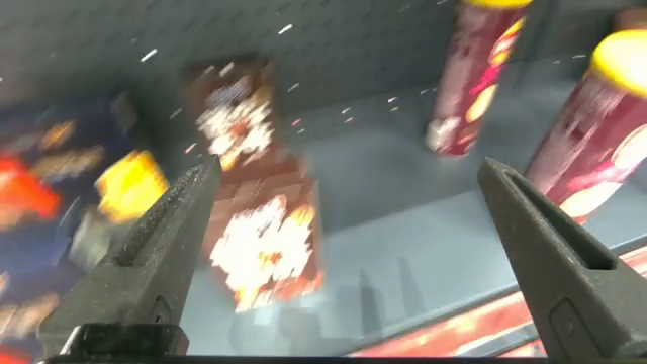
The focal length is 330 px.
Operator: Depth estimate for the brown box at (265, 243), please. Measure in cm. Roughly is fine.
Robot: 26
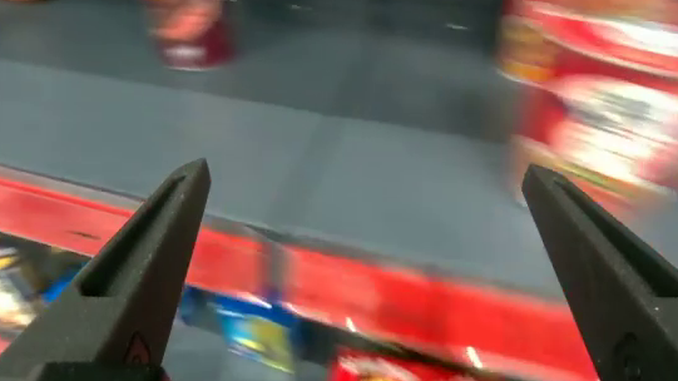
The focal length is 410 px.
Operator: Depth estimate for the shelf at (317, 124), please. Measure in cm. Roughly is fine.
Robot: 33
